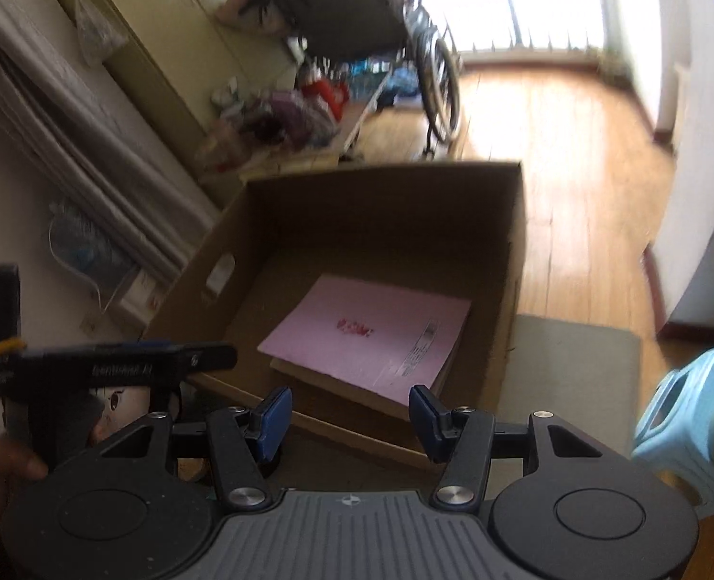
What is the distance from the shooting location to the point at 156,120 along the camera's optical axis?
3.648 feet

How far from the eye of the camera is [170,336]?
0.390 meters

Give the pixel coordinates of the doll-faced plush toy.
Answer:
[108, 404]

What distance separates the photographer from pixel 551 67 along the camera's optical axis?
58.13 inches

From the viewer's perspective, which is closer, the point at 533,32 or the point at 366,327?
the point at 366,327

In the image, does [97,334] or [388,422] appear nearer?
[388,422]

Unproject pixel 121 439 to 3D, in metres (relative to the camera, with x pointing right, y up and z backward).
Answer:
(-0.056, -0.035, -0.066)

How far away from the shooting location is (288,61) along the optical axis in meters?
1.414

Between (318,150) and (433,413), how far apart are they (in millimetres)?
865

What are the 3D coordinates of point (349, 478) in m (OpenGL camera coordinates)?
(-0.006, -0.159, -0.273)

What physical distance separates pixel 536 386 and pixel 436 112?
1.206 m

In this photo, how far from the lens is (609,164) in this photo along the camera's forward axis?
3.451ft

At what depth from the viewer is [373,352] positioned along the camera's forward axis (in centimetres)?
33.3

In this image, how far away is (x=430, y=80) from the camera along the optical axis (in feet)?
3.705

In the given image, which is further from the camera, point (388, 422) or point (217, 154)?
point (217, 154)

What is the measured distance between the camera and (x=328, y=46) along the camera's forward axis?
1.172 metres

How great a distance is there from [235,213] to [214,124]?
0.628 m

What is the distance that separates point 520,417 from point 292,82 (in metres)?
1.664
